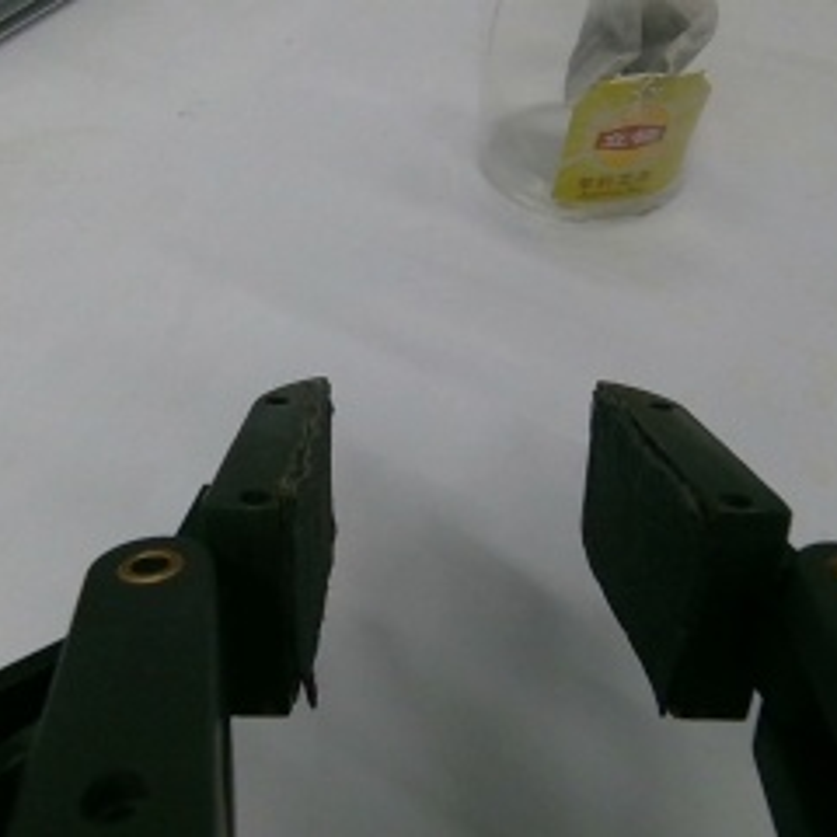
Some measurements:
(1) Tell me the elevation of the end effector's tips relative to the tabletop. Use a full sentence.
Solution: The fingertips are 1.7 cm off the tabletop.
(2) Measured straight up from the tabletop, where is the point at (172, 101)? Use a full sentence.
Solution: Relative to the tabletop, the height of the point at (172, 101) is 0.0 cm.
